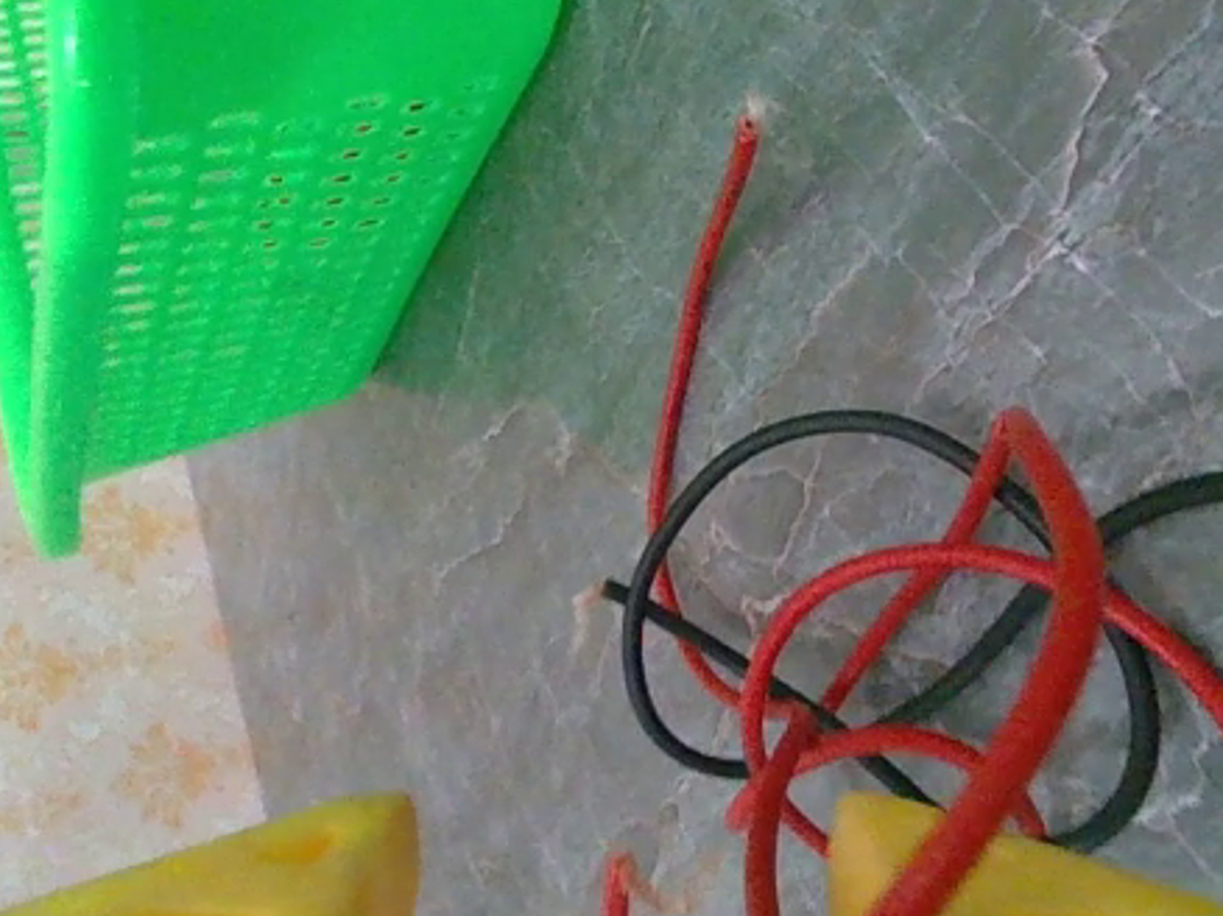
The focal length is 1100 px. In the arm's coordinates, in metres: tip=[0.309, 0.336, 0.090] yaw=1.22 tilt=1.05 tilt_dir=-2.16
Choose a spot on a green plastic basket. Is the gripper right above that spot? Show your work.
Green plastic basket: at (241, 9)
Where the gripper would land: (1127, 661)
Gap right in the image ≈ -0.107 m
Gap up in the image ≈ 0.079 m
Image right, in the arm's axes = (cos(yaw), sin(yaw)) = (cos(1.22), sin(1.22)) = (0.344, 0.939)
Image up, in the arm's axes = (-sin(yaw), cos(yaw)) = (-0.939, 0.344)
Move = gap right × image right + gap up × image up = -0.107 × (0.344, 0.939) + 0.079 × (-0.939, 0.344) = (-0.111, -0.073) m
Goal = tip + move = (0.309, 0.336) + (-0.111, -0.073) = (0.198, 0.263) m
Length of the move = √((-0.111)² + (-0.073)²) = 0.133 m
Lined up (within 0.02 m)? 0.133 ≥ 0.02, so no
